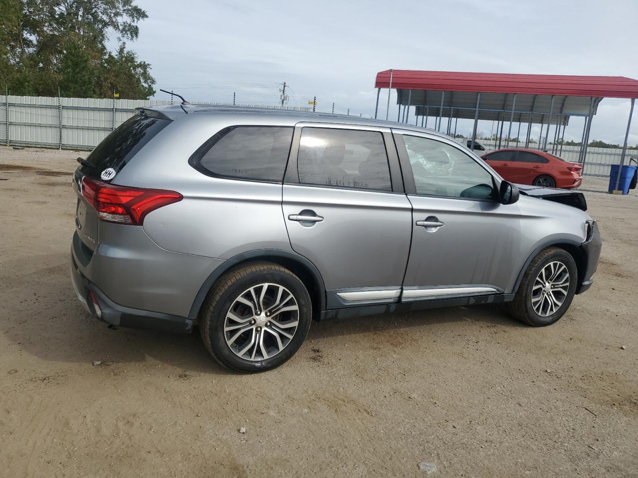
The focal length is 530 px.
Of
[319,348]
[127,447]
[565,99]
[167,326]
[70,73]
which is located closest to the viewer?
[127,447]

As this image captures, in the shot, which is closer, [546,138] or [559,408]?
[559,408]

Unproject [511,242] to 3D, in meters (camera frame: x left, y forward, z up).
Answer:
(-1.61, 4.40, -0.03)

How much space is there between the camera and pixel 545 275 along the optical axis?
4691 millimetres

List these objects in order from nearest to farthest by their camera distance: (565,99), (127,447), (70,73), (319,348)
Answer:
(127,447) < (319,348) < (565,99) < (70,73)

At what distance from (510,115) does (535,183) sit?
1618cm

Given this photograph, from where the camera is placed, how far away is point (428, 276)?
4117mm

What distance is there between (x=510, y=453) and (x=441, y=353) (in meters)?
1.29

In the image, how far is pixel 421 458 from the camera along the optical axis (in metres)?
2.77

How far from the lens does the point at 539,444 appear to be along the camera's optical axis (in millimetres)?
2963

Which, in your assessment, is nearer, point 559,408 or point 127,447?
point 127,447

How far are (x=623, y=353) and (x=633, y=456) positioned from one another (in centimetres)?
163

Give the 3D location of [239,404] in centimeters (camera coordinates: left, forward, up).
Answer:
(48, 318, -100)

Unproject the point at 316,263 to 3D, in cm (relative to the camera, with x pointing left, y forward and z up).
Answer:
(2, 359, -16)

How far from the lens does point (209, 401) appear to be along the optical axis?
3197mm

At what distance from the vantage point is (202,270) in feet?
10.6

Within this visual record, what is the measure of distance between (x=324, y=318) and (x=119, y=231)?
1538 mm

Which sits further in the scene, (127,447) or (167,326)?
(167,326)

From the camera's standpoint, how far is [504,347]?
170 inches

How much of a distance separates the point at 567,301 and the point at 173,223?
3697 millimetres

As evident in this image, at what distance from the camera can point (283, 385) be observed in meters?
3.46

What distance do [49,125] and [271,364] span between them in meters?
25.9

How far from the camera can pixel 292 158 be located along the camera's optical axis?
359cm
